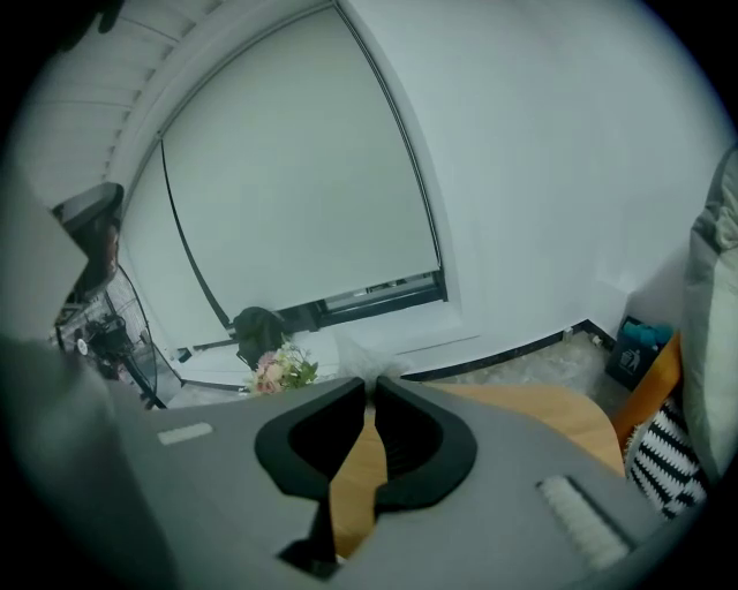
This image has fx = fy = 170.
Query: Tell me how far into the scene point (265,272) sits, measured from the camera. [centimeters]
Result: 99.8 centimeters, roughly.
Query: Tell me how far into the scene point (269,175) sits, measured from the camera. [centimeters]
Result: 75.9 centimeters, roughly.
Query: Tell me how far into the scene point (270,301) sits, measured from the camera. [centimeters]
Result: 108.3 centimeters, roughly.
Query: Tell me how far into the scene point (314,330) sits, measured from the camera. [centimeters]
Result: 121.5 centimeters, roughly.
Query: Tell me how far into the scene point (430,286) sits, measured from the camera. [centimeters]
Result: 118.8 centimeters, roughly.
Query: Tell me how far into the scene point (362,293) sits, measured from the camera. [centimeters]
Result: 126.3 centimeters, roughly.
